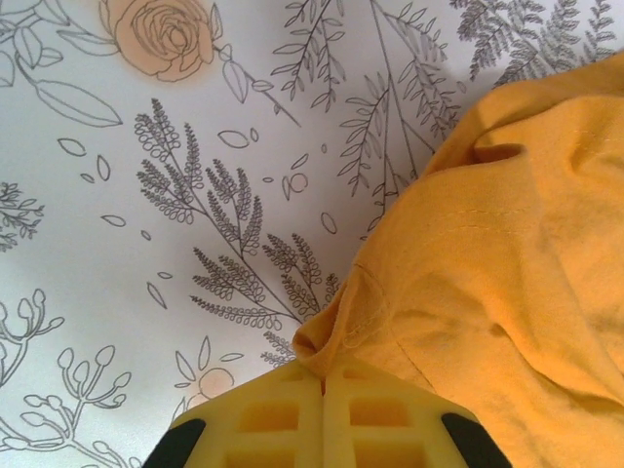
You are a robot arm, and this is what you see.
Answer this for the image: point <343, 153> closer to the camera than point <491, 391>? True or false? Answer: true
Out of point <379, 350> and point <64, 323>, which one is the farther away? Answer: point <379, 350>
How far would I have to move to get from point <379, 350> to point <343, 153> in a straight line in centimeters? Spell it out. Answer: seven centimetres
